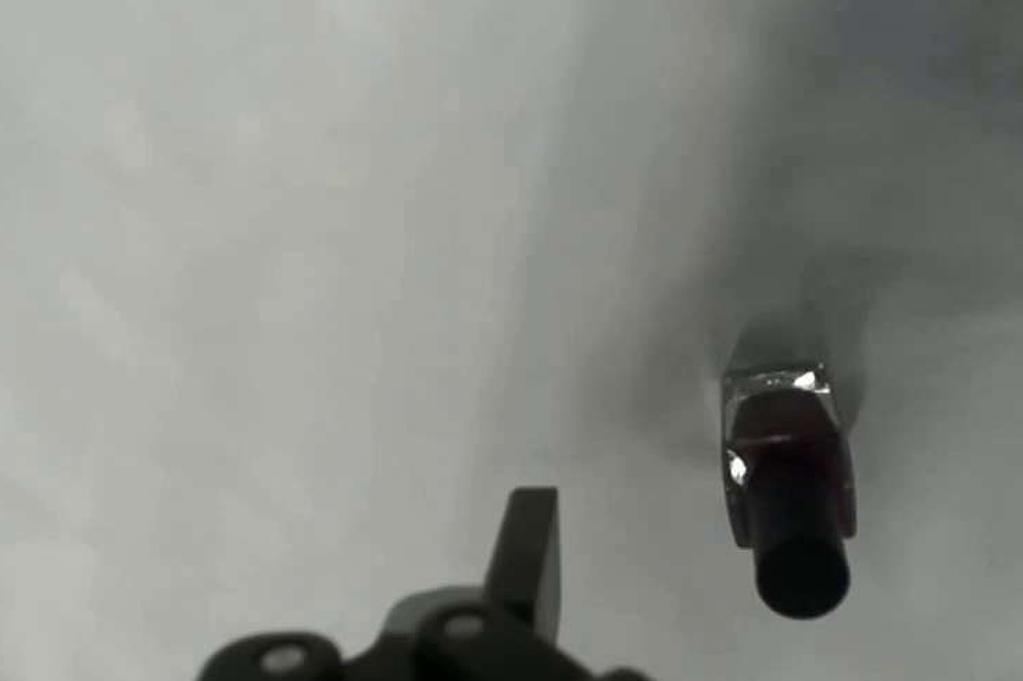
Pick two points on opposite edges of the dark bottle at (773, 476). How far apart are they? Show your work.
Physical size ≈ 2.7 cm
Edge pixels: (723, 480), (853, 471)
Size in pixels = √((853 − 723)² + (480 − 471)²) = 130 px
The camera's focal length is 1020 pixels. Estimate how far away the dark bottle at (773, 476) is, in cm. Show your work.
Distance = focal length × physical size / size in pixels = 1020 × 2.7 / 130 = 21.2 cm
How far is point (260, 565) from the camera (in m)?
0.28
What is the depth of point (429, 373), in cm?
26.0
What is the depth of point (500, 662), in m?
0.11
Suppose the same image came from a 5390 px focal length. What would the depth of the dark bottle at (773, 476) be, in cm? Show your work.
Distance = focal length × physical size / size in pixels = 5390 × 2.7 / 130 = 111.9 cm
